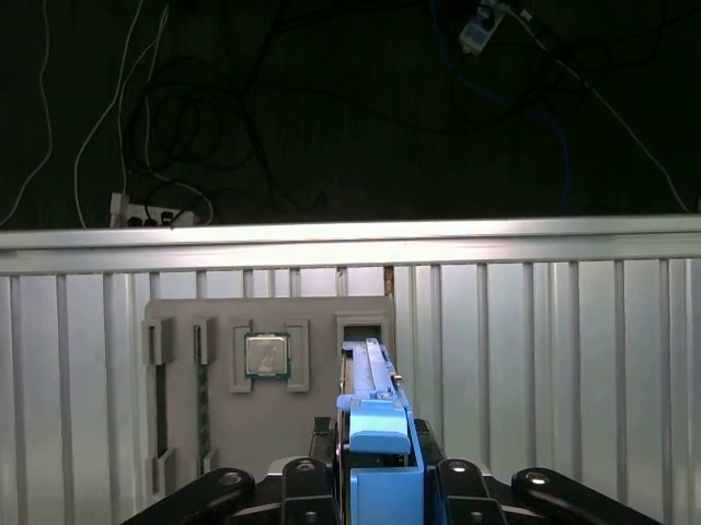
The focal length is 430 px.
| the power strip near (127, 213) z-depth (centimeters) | 117.0 |
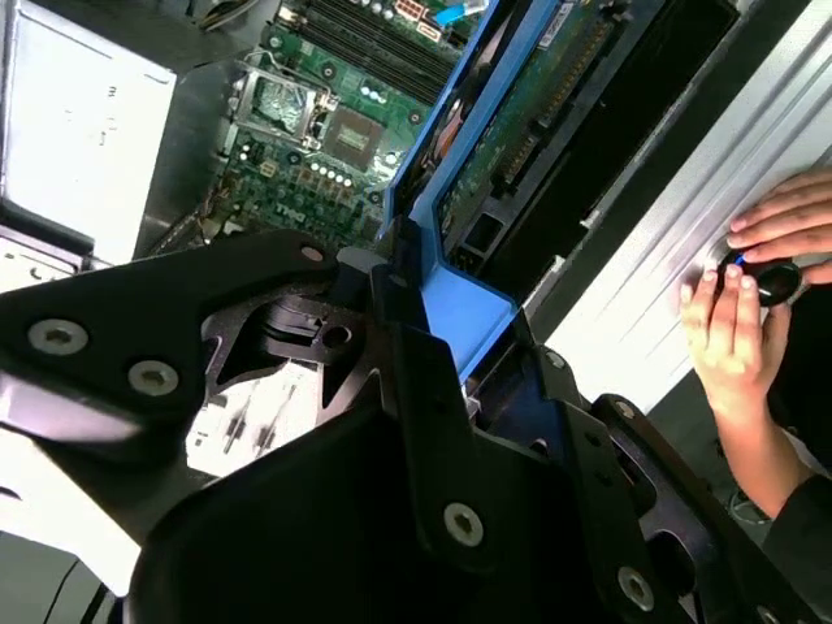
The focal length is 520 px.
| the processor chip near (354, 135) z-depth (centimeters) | 41.6 |
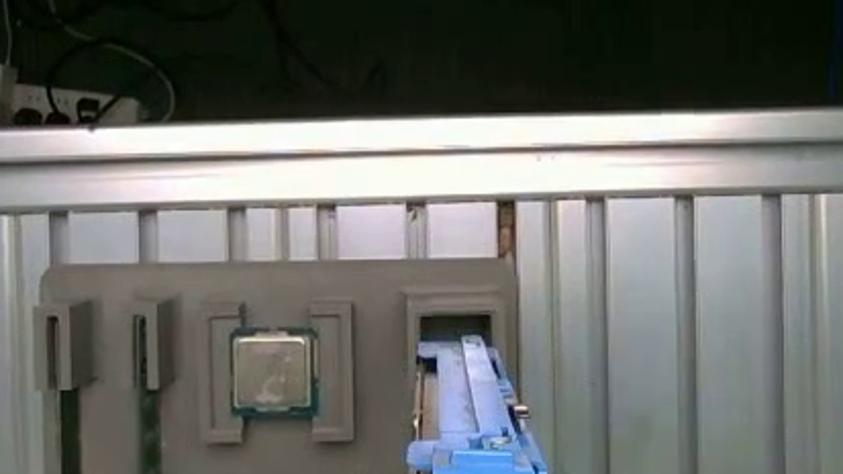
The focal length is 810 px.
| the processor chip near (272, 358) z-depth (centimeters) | 33.8 |
